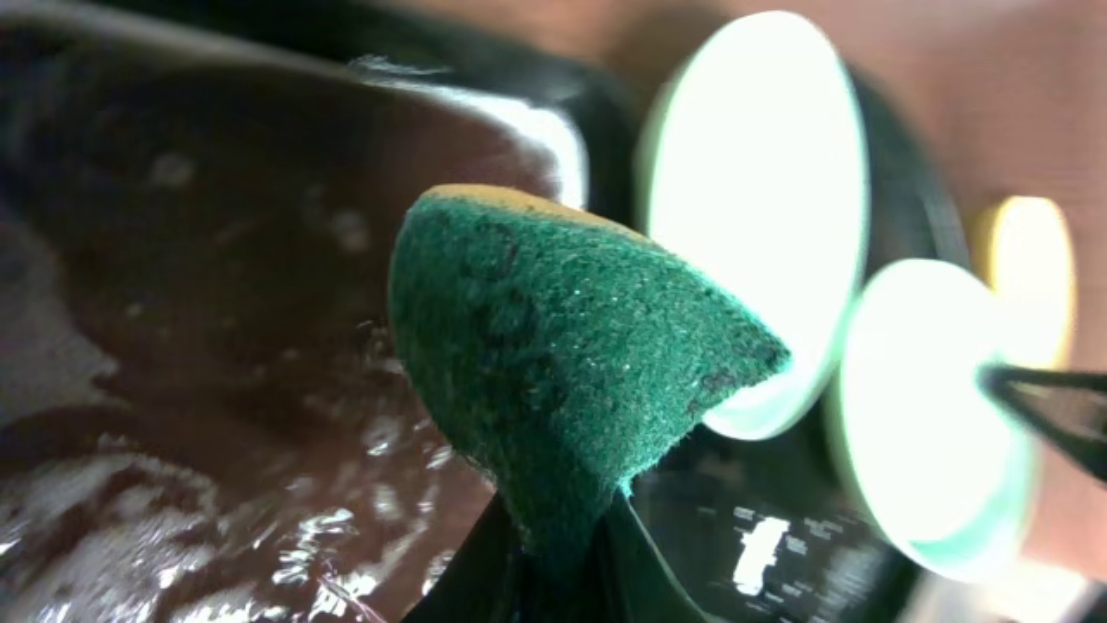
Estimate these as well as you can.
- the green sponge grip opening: 53 millimeters
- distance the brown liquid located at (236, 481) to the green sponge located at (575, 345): 132 millimeters
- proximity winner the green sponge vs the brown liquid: the green sponge
